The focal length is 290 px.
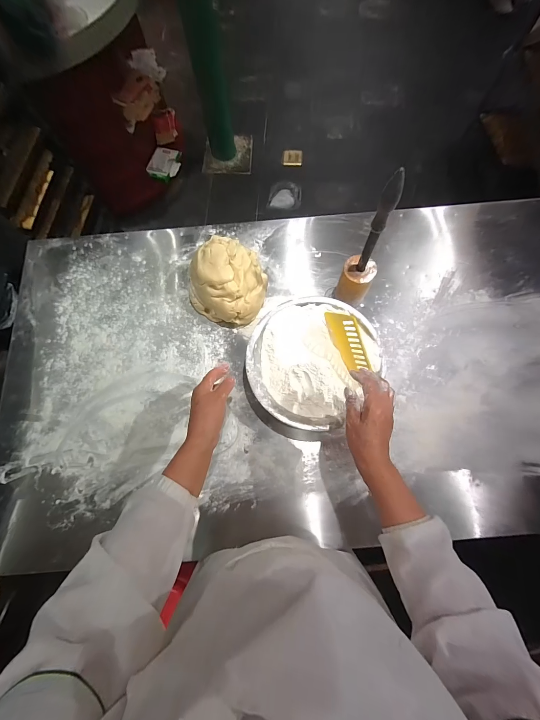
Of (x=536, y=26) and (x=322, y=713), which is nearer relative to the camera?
(x=322, y=713)

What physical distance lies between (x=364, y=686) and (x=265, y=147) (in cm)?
238.7

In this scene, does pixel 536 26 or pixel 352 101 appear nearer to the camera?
pixel 536 26

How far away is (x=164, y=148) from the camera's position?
1797mm

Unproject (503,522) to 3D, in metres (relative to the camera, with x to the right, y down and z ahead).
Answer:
(0.489, 0.340, 0.617)

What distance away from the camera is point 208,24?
4.366 feet

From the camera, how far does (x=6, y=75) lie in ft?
3.338

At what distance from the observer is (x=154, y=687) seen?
220 mm

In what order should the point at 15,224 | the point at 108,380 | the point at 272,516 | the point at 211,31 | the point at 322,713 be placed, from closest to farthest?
the point at 322,713
the point at 272,516
the point at 108,380
the point at 15,224
the point at 211,31

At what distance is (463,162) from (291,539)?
2398 mm

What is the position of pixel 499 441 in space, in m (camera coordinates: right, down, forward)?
(0.506, 0.180, 0.649)

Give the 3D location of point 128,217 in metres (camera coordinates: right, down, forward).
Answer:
(-0.784, -0.790, 1.637)

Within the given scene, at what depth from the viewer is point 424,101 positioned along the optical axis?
1.954m

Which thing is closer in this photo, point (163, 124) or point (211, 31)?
point (211, 31)

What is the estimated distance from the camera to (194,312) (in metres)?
0.735

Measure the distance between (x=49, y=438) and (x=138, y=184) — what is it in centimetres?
151.6

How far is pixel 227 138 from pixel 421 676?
222.9 centimetres

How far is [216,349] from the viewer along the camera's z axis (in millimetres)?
709

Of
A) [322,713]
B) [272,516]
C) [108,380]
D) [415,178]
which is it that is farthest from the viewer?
[415,178]

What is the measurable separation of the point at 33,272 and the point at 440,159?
7.731 feet

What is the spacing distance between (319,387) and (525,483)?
1.601ft

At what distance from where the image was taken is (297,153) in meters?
1.893

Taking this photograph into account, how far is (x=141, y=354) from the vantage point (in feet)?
2.331
